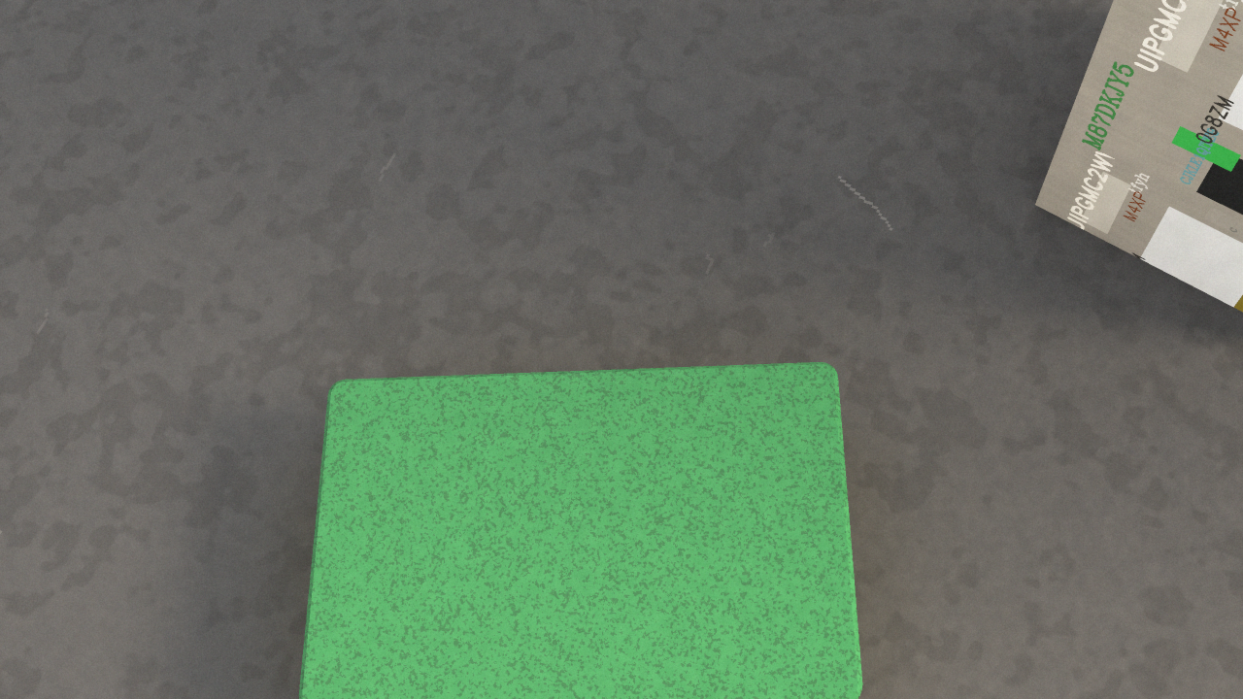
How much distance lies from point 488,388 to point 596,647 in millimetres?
61

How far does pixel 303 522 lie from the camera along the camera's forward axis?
0.310 metres

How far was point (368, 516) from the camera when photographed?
278 millimetres

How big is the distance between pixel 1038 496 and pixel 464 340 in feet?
0.456

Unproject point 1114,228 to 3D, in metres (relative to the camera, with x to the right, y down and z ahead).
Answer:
(0.117, -0.029, 0.318)

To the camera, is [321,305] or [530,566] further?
[321,305]

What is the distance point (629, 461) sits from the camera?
279mm

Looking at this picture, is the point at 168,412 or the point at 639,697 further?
the point at 168,412

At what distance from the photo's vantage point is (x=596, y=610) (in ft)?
0.872

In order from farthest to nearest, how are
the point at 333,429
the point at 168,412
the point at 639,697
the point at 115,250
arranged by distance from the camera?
the point at 115,250, the point at 168,412, the point at 333,429, the point at 639,697

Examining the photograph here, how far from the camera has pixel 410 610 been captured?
26.9cm

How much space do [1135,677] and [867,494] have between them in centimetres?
6.7

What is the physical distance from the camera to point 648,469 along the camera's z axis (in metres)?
0.278

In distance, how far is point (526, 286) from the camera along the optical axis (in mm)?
332

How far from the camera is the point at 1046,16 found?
355 mm

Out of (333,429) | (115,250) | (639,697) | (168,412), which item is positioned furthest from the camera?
(115,250)

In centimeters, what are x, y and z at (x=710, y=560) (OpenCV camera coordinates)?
(1.8, 4.2, 26.8)

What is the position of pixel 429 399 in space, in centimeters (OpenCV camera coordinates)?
(-4.1, 1.1, 28.8)

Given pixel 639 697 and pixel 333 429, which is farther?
pixel 333 429

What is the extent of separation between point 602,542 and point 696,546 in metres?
0.019

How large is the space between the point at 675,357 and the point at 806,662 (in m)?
0.089

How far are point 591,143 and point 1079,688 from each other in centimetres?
17.6

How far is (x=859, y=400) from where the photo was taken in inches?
12.31
